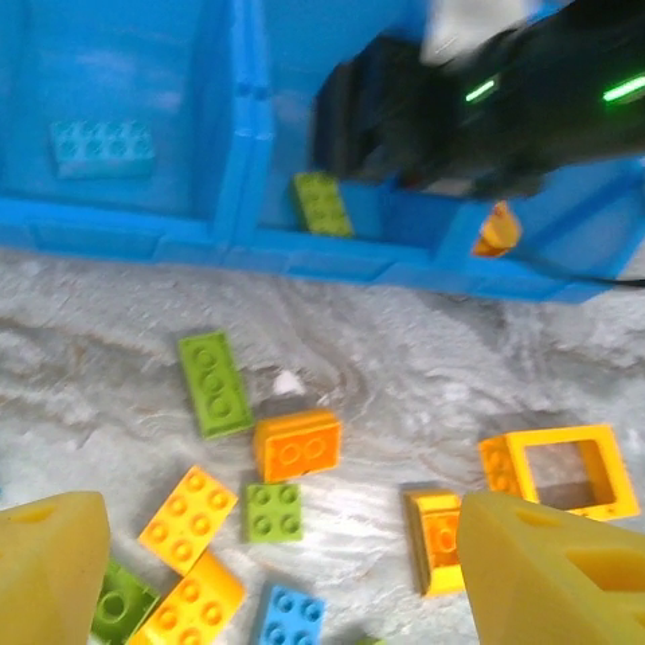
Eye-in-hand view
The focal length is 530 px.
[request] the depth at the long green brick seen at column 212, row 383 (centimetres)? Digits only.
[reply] 32.7
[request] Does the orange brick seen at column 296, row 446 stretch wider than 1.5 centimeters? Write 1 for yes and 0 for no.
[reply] 1
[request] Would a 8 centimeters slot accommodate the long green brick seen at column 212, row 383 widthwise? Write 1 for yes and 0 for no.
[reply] 1
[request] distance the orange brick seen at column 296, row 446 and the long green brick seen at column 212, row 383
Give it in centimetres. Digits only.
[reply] 6.4
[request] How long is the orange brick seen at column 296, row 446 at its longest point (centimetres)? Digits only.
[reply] 5.3
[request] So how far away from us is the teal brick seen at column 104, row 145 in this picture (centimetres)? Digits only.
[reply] 35.1
